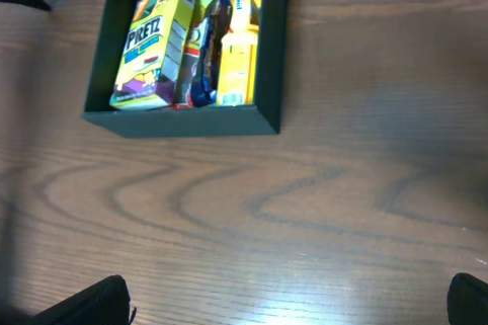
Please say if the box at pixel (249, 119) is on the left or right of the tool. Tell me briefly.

The box at pixel (249, 119) lies to the gripper's left.

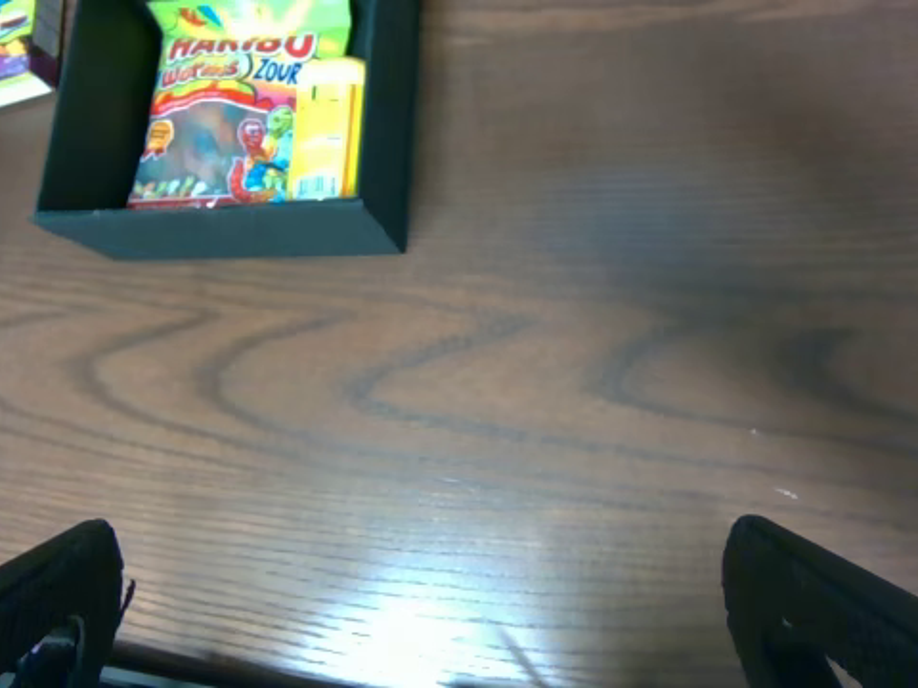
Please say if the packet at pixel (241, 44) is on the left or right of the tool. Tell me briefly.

The packet at pixel (241, 44) lies to the gripper's left.

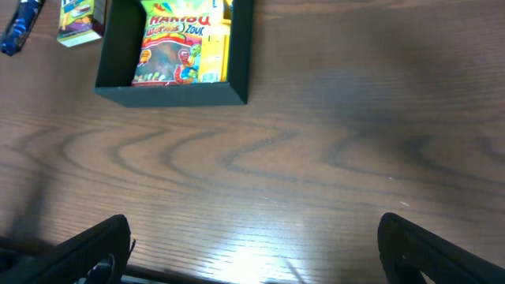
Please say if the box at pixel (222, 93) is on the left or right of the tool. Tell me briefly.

The box at pixel (222, 93) lies to the gripper's left.

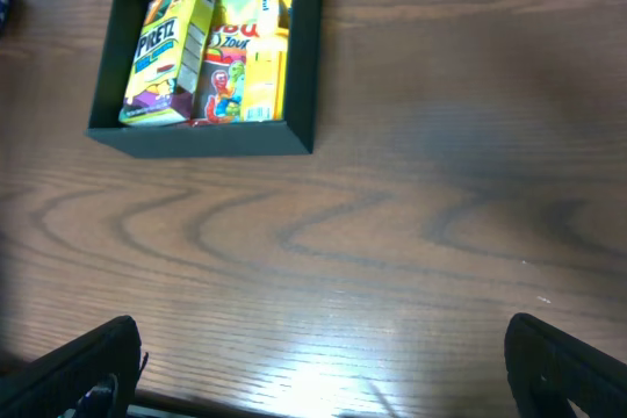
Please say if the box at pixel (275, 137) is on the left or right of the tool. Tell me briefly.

The box lies to the gripper's left.

